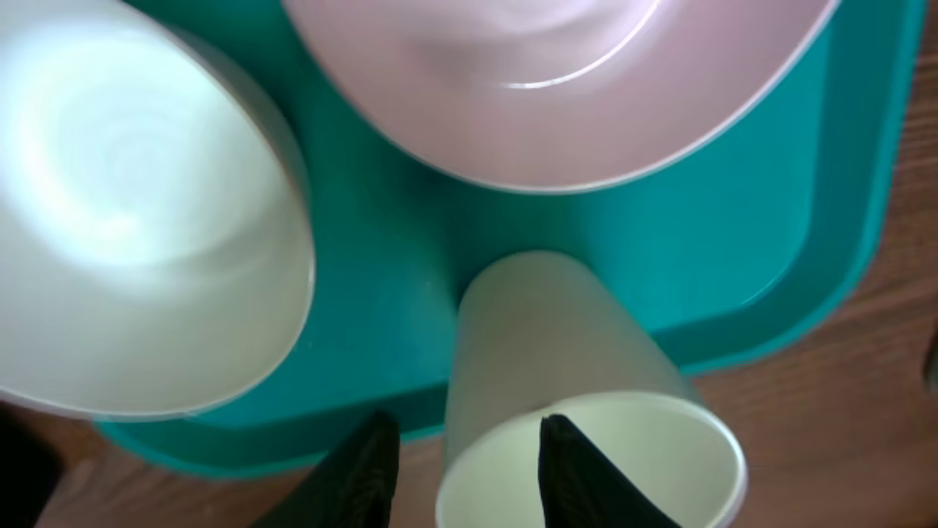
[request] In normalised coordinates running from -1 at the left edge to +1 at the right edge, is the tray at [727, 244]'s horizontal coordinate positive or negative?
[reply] Positive
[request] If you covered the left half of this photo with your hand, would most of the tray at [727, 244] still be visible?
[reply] Yes
